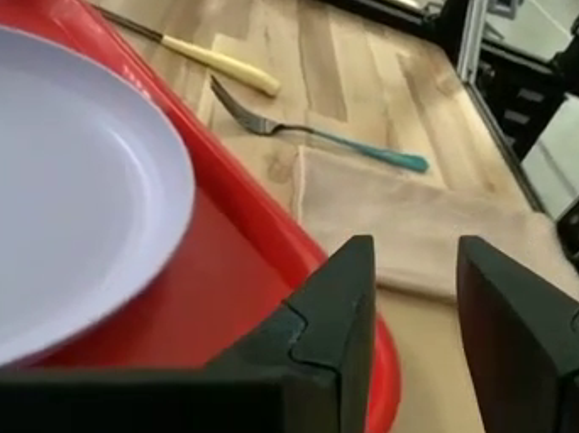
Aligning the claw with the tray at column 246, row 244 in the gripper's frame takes 8.8 cm to the left and 10.1 cm down.
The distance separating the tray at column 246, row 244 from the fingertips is 24.3 cm.
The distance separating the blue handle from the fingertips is 38.5 cm.
